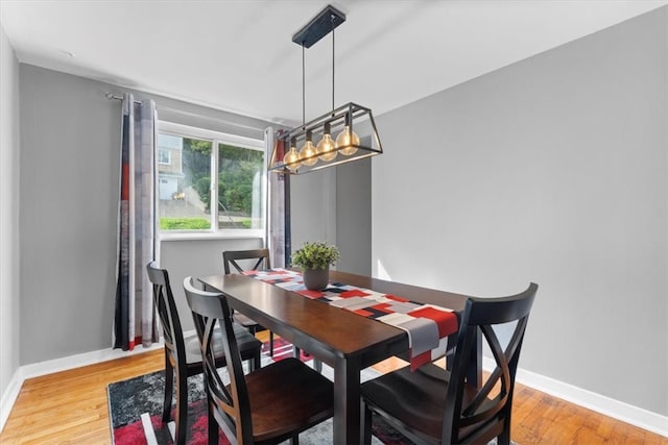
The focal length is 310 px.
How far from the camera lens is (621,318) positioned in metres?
1.98

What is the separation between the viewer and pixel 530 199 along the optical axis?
7.89 ft

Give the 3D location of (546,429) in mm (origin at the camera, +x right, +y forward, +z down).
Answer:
(1264, 1866, 1236)

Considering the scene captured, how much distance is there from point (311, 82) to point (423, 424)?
2.68 metres

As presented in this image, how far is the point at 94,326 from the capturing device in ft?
8.91

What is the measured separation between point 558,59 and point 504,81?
1.24 ft

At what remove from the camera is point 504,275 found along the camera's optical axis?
2553 mm

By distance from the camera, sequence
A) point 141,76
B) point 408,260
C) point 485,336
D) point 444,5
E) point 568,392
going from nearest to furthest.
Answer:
point 485,336 < point 444,5 < point 568,392 < point 141,76 < point 408,260

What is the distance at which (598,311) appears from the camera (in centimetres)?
207

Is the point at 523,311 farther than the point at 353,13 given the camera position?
No

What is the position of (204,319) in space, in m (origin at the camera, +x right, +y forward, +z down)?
(-0.57, 1.38, 0.43)

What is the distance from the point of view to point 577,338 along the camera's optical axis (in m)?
2.17

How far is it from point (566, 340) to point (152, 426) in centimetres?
276

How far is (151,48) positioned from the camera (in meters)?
2.26

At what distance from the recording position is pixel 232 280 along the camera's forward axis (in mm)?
2244

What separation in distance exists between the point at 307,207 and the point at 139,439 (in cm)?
287

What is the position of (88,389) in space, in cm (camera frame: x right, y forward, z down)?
(-179, 228, 122)

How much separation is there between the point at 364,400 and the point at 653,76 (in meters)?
2.48

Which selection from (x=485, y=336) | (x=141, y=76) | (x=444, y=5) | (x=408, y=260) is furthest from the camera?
(x=408, y=260)

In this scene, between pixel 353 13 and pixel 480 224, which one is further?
pixel 480 224

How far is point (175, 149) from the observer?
3.28 metres

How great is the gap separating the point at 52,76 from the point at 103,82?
1.11 feet

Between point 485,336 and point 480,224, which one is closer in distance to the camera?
point 485,336
